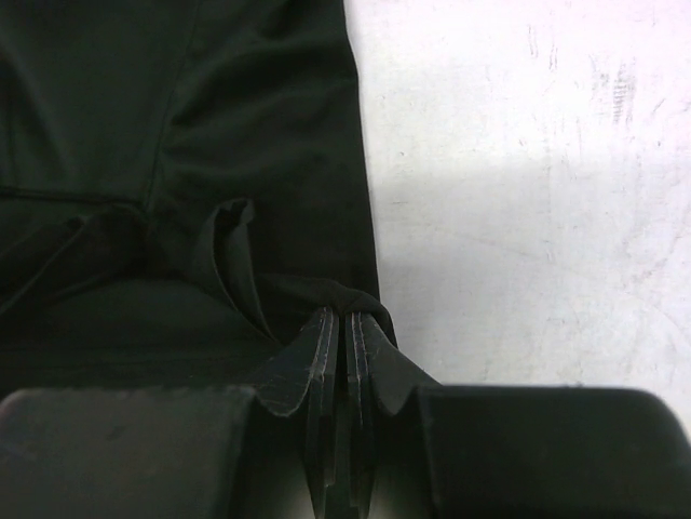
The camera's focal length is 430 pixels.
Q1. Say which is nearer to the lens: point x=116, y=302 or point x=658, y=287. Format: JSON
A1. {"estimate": "point x=116, y=302"}

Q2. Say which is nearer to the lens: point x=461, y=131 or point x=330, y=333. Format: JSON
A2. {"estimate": "point x=330, y=333"}

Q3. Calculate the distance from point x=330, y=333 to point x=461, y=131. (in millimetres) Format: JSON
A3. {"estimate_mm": 139}

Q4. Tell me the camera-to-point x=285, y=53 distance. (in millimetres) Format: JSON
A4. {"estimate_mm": 190}

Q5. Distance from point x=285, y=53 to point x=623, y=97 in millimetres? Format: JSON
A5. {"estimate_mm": 168}

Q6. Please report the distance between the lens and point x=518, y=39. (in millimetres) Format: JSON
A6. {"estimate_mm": 205}

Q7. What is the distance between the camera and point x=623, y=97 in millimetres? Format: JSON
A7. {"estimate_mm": 210}

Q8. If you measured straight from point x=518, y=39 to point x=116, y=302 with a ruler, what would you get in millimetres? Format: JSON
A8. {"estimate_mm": 227}

